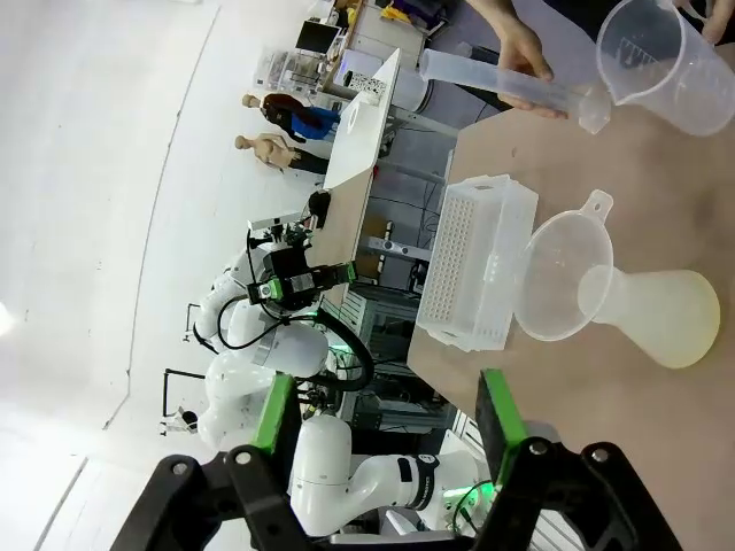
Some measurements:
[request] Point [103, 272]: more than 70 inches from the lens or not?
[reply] yes
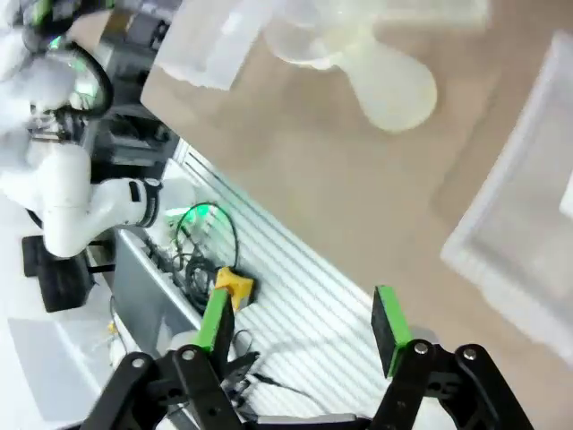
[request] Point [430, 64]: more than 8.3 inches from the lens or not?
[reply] yes
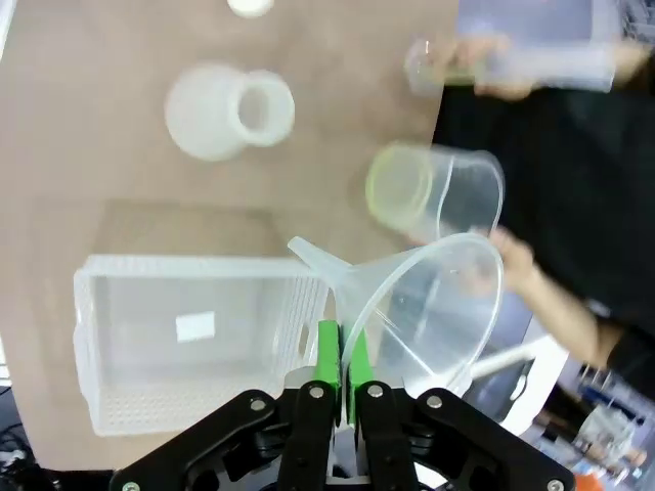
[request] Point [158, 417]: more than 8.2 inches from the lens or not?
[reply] yes
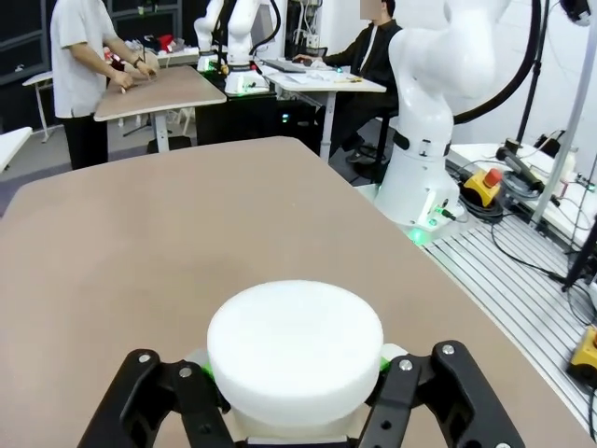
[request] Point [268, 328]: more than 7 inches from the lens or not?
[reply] no
